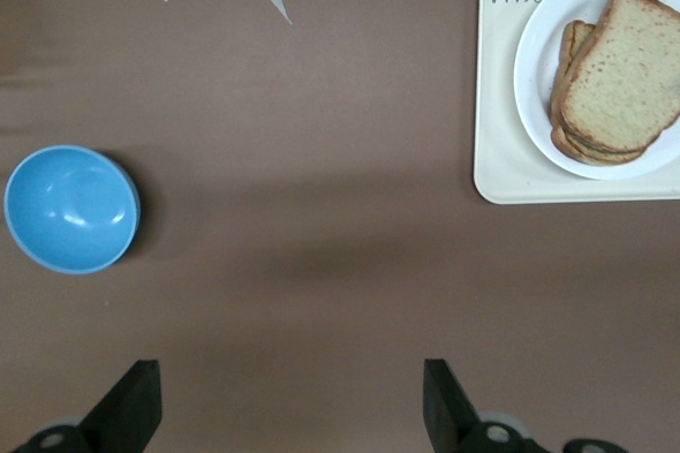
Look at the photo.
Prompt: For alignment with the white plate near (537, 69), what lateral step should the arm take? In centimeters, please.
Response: For the white plate near (537, 69): 24.0 cm to the right.

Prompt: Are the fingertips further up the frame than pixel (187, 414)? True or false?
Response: True.

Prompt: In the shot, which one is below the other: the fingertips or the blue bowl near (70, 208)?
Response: In the shot, the fingertips are below the blue bowl near (70, 208).

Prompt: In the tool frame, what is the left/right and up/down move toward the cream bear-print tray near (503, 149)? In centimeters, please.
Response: In the end effector's frame, pointing the fingers straight at the cream bear-print tray near (503, 149) calls for a shift of 21.4 cm to the right and 8.9 cm up.

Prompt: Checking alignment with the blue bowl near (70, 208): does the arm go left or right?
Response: Left, judging by the image.

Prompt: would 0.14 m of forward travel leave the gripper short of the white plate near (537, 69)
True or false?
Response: True.

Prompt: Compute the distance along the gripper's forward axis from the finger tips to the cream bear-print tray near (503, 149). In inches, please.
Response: Around 13.6 in forward.

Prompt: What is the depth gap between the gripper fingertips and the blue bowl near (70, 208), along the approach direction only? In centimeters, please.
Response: Roughly 33.4 cm ahead of the tips.

